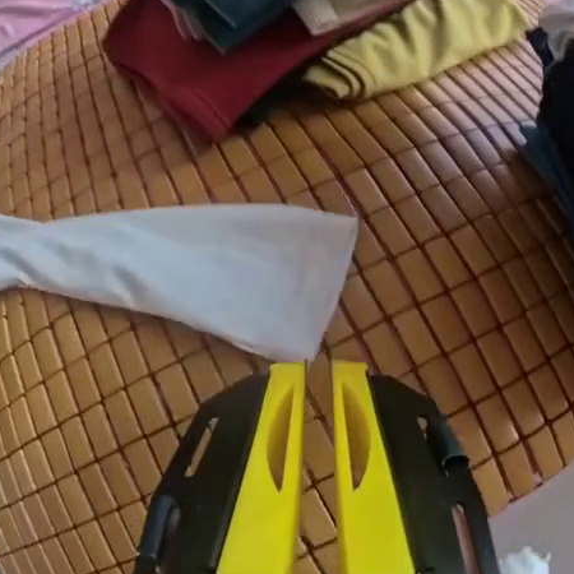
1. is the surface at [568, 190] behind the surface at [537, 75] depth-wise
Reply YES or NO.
NO
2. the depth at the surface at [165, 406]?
~255 mm
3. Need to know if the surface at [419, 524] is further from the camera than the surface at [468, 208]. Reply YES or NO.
NO
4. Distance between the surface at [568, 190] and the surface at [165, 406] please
~386 mm
